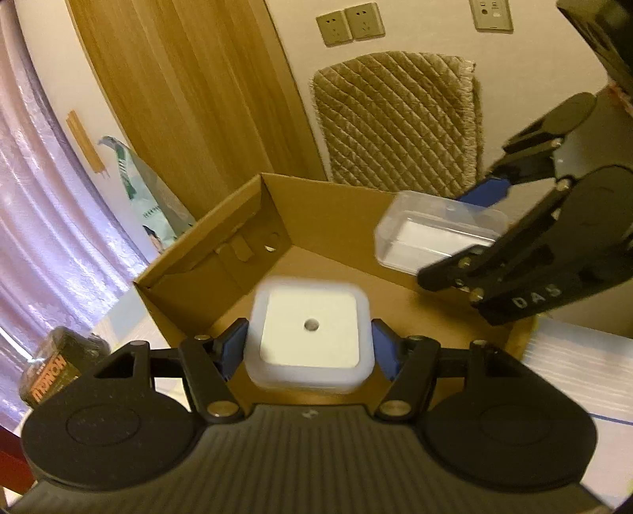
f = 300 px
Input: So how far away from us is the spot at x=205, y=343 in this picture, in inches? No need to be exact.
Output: 4 in
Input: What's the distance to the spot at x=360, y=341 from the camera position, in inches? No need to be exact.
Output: 5 in
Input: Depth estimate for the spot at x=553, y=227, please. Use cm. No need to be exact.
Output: 8 cm
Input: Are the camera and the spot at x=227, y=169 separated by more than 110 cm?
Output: no
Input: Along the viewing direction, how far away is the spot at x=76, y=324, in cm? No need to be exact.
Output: 104 cm
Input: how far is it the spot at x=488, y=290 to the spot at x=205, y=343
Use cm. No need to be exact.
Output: 11 cm
